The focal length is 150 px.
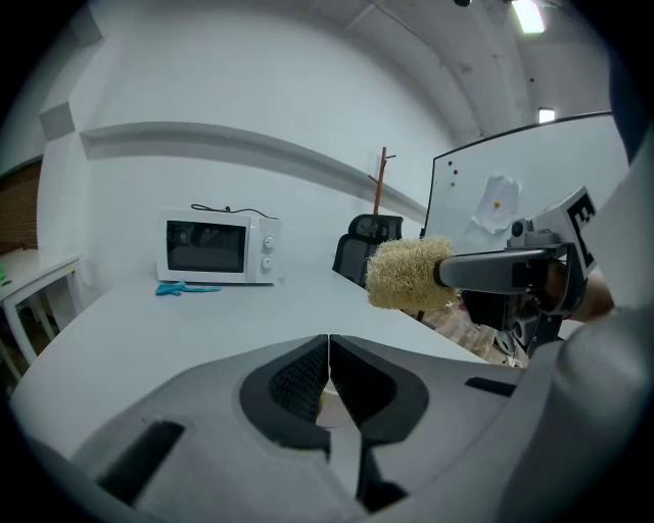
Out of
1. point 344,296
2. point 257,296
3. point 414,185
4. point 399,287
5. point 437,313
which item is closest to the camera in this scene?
point 399,287

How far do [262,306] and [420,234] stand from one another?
1.13 metres

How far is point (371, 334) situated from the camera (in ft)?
1.25

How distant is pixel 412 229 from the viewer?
5.406ft

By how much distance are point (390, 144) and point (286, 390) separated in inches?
62.75

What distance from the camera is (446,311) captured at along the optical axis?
2.23 metres

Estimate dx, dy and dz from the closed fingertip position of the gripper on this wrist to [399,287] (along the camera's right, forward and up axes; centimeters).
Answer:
(5.8, 2.1, 2.9)

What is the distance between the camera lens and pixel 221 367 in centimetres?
5.1

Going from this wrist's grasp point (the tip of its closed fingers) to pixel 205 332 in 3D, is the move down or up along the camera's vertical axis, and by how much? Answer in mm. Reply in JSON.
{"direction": "down", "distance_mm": 105}

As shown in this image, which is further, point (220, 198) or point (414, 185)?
point (414, 185)

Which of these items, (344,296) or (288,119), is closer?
(344,296)

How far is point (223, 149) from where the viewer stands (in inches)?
27.07

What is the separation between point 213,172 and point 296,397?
1.07 m

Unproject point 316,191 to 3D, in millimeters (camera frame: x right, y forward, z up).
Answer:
(-72, 1026, 485)

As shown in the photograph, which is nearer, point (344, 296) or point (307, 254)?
point (344, 296)

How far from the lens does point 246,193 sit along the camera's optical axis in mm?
822

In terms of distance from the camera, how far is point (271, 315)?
401 mm

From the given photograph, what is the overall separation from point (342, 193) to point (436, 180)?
71.0 centimetres

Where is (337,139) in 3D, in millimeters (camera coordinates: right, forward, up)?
(74, 873, 811)

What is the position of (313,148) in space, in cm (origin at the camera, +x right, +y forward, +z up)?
(-8.1, 81.8, 68.4)

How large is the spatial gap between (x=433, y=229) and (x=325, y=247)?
0.79 m

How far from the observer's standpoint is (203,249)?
43.2 centimetres

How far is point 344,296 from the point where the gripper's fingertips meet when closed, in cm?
50.7

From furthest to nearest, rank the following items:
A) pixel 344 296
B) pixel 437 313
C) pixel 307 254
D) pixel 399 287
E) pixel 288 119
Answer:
pixel 437 313 > pixel 307 254 > pixel 288 119 > pixel 344 296 > pixel 399 287

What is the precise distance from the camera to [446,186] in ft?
2.69

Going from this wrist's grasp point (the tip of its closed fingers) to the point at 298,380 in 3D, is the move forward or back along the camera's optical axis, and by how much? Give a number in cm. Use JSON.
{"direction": "back", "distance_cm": 4.2}

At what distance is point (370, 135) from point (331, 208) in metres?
0.68
